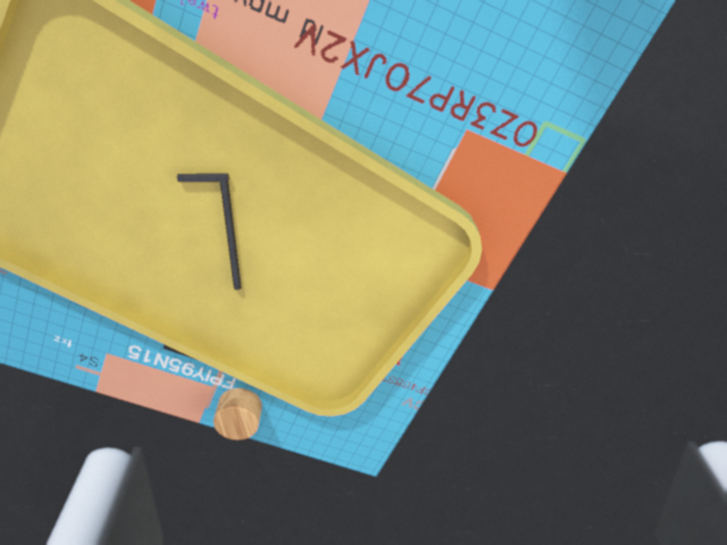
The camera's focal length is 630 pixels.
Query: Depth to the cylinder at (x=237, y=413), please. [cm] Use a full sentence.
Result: In this image, the depth of the cylinder at (x=237, y=413) is roughly 41.9 cm.
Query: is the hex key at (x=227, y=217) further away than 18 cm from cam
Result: Yep.
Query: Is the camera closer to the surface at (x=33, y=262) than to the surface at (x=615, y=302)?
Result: Yep.
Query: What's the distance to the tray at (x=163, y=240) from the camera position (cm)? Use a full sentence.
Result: From the viewpoint of this photo, the tray at (x=163, y=240) is 37.3 cm away.
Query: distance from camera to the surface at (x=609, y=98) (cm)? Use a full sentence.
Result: The picture puts the surface at (x=609, y=98) at a depth of 33.5 cm.
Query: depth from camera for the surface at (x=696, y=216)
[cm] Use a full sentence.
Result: The surface at (x=696, y=216) has a depth from the camera of 113.1 cm.
